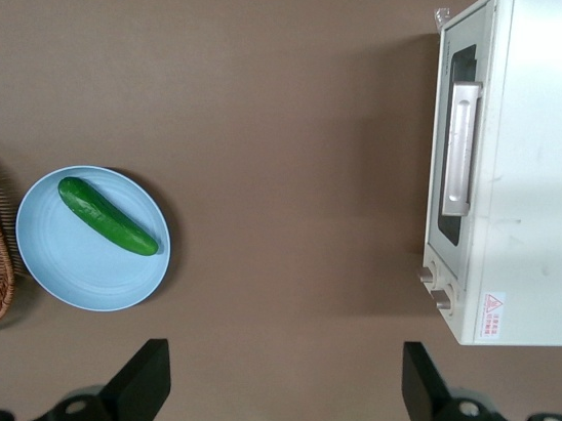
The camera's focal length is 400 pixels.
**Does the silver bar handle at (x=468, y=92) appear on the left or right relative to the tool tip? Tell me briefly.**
That's right.

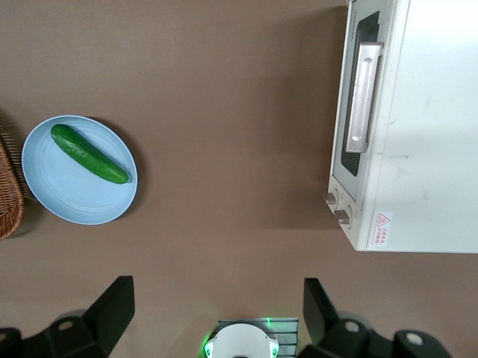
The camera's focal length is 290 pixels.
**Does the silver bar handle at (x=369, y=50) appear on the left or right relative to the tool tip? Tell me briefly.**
That's right.

